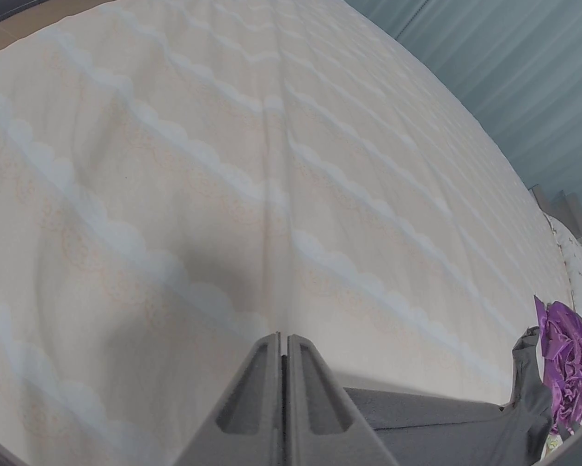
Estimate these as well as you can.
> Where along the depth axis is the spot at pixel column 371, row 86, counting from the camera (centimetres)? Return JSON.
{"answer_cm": 33.3}
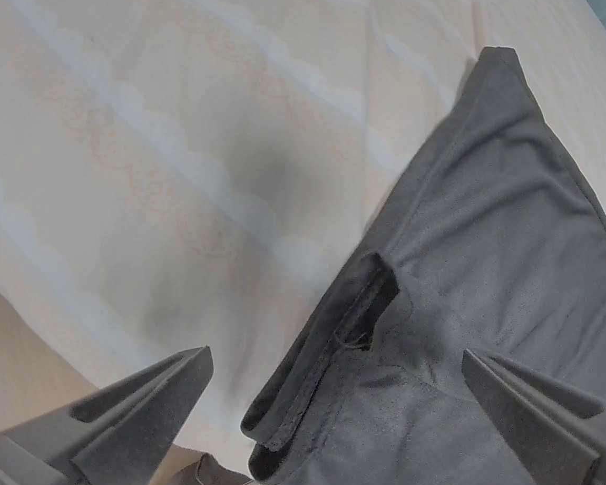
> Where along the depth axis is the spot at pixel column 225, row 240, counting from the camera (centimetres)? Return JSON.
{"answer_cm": 11.8}
